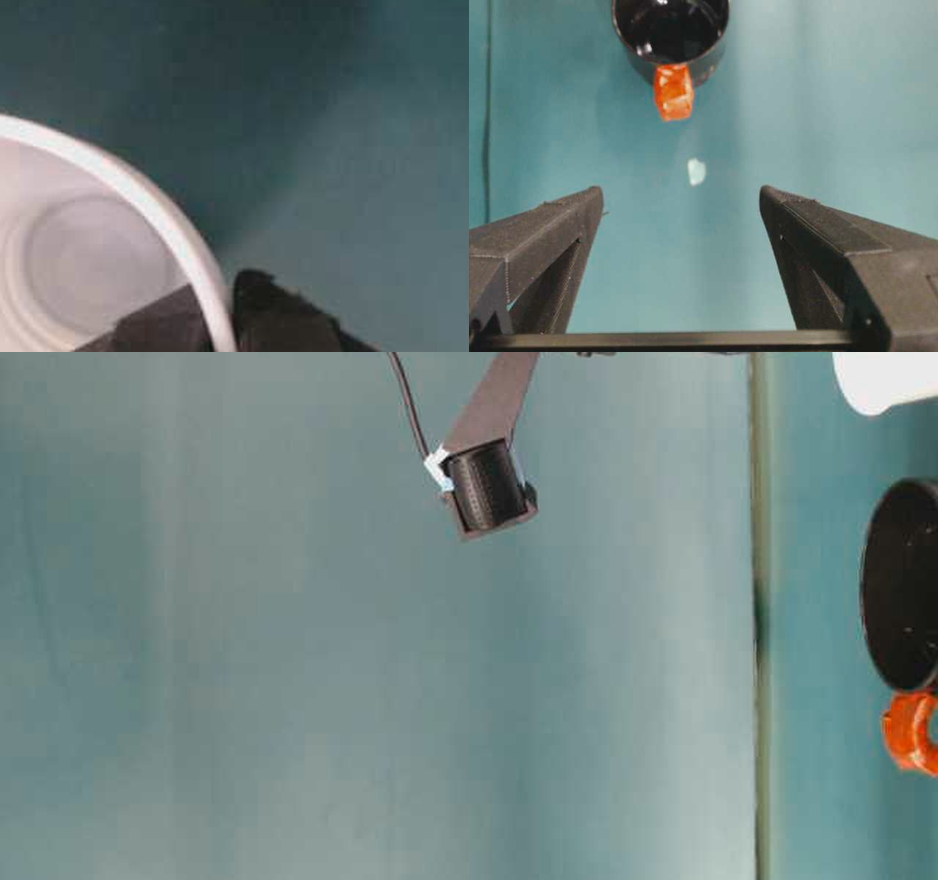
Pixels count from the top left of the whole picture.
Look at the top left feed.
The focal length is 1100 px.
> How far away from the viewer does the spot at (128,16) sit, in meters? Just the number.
0.198
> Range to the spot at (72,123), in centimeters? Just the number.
20.3
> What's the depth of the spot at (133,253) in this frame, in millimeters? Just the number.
182
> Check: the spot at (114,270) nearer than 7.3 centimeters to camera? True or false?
False.
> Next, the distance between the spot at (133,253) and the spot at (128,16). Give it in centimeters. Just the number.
4.4
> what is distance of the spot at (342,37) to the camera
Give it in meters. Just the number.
0.196
